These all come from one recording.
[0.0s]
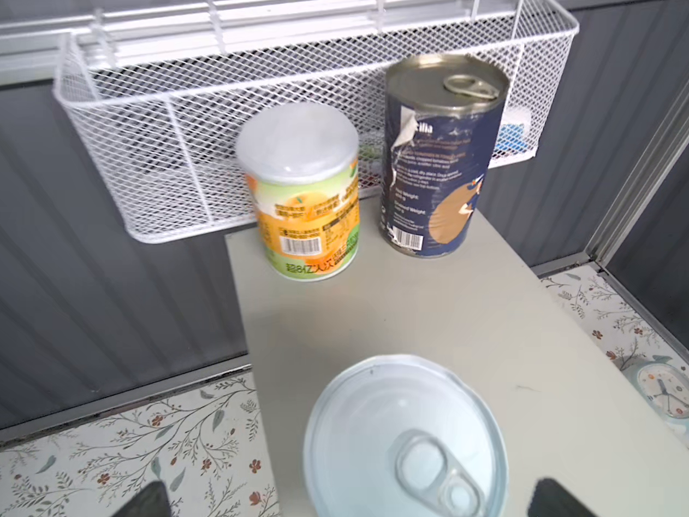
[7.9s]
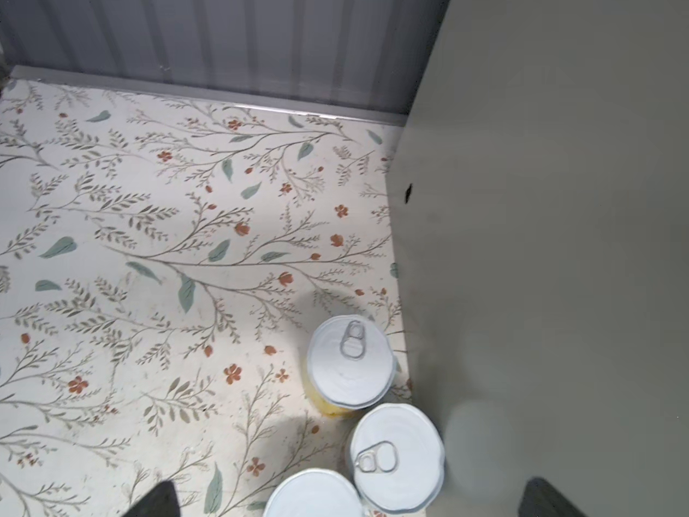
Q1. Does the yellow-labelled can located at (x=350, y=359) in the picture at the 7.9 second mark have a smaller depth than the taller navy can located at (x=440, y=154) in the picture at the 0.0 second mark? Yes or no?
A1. no

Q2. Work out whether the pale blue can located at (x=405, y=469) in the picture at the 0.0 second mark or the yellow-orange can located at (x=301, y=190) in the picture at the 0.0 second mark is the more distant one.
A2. the yellow-orange can

